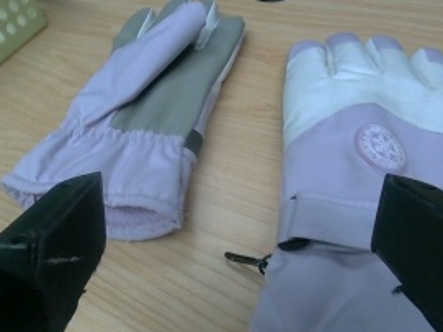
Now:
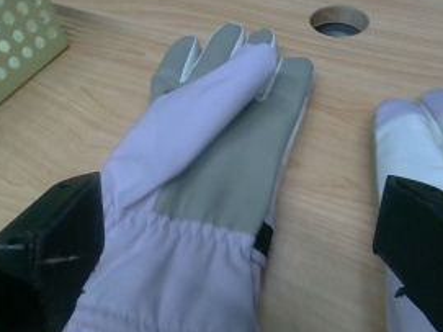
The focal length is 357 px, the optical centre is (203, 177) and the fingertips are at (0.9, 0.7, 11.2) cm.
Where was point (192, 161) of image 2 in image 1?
[141, 91]
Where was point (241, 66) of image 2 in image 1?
[178, 19]
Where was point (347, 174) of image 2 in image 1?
[268, 100]
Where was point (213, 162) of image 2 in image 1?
[158, 93]
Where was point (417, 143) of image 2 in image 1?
[311, 65]
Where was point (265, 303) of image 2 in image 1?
[195, 189]
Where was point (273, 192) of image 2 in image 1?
[202, 109]
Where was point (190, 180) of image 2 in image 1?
[140, 106]
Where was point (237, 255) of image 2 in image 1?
[170, 150]
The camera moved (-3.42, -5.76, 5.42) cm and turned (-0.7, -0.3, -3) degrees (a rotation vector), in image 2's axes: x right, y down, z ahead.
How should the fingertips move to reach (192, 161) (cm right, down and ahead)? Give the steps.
Match in image 1: (141, 91)
Lens distortion: small
With the camera's turn undone = (141, 91) rotated by (0.7, 0.3, 3) degrees = (147, 83)
Disparity in y = 83 − 161 = -78 px
Pixels from centre = 83 − 177 = -94 px
Depth = (focal length × move down − pixels from centre × move ahead) / disparity = (357 × (-5.76) − (-94) × 5.42) / (-78) = (-2056.32 − (-509.48)) / (-78) = -1546.84 / (-78) = 19.8 cm
Right of the camera = (x − centre x) × depth / focal length = (192 − 203) × 19.8 / 357 = -0.6 cm
Down from the camera = (y − centre y) × depth / focal length = (161 − 177) × 19.8 / 357 = -0.9 cm
From the fingertips = (right, down, depth) − fingertips = (-0.6, -0.9, 19.8) − (0.9, 0.7, 11.2) = (-1.5, -1.6, 8.6) cm
Is that point where the fingertips would close? no
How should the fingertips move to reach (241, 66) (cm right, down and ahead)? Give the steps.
Match in image 1: (178, 19)
Lens distortion: small
With the camera's turn undone = (178, 19) rotated by (0.7, 0.3, 3) degrees = (188, 13)
Disparity in x = 188 − 241 = -53 px
Pixels from centre = 188 − 203 = -15 px
Depth = (focal length × move right − pixels from centre × move ahead) / disparity = (357 × (-3.42) − (-15) × 5.42) / (-53) = (-1220.94 − (-81.3)) / (-53) = -1139.64 / (-53) = 21.5 cm
Right of the camera = (x − centre x) × depth / focal length = (241 − 203) × 21.5 / 357 = 2.3 cm
Down from the camera = (y − centre y) × depth / focal length = (66 − 177) × 21.5 / 357 = -6.7 cm
From the fingertips = (right, down, depth) − fingertips = (2.3, -6.7, 21.5) − (0.9, 0.7, 11.2) = (1.4, -7.4, 10.3) cm
Is that point where the fingertips would close? no
